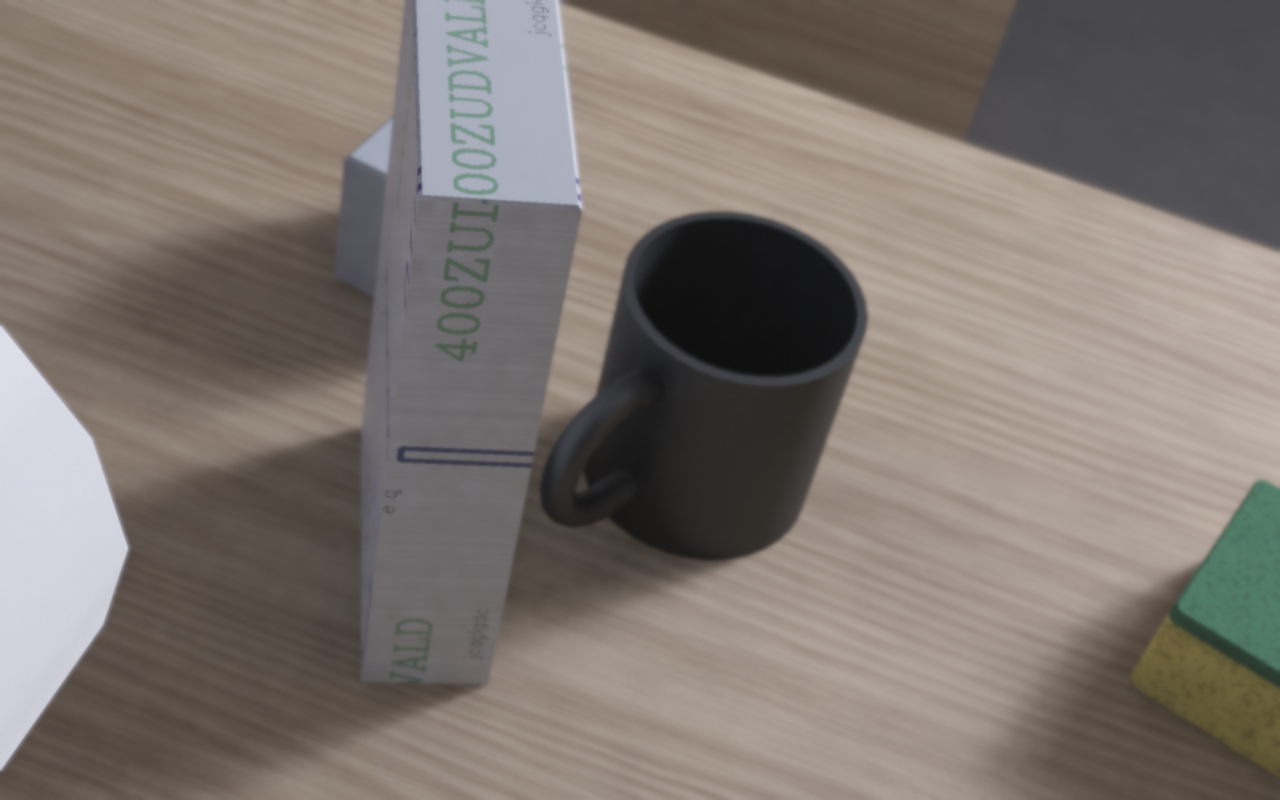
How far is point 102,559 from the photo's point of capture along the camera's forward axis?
0.305 m

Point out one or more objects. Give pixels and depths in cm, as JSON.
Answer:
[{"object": "mug", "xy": [698, 421], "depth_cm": 53.3}]

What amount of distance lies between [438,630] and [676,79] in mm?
295

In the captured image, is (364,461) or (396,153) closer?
(396,153)

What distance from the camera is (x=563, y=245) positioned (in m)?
0.414

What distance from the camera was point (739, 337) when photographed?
0.599 meters

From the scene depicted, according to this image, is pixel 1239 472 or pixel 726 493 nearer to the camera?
pixel 726 493

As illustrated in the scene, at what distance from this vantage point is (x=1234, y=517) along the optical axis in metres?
0.571

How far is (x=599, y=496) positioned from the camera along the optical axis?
55.2 centimetres

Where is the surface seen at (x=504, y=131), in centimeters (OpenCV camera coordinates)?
(-2.9, -5.8, 41.9)

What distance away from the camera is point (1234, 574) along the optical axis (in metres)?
0.555

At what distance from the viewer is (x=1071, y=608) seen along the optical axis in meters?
0.586

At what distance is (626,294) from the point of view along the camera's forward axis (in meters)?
0.535

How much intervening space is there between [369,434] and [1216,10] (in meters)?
1.732

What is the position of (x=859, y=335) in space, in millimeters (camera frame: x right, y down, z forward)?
(61, -18, 540)

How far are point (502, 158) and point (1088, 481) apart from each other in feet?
0.932

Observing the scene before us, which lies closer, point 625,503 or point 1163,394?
point 625,503

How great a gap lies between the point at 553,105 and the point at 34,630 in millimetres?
184
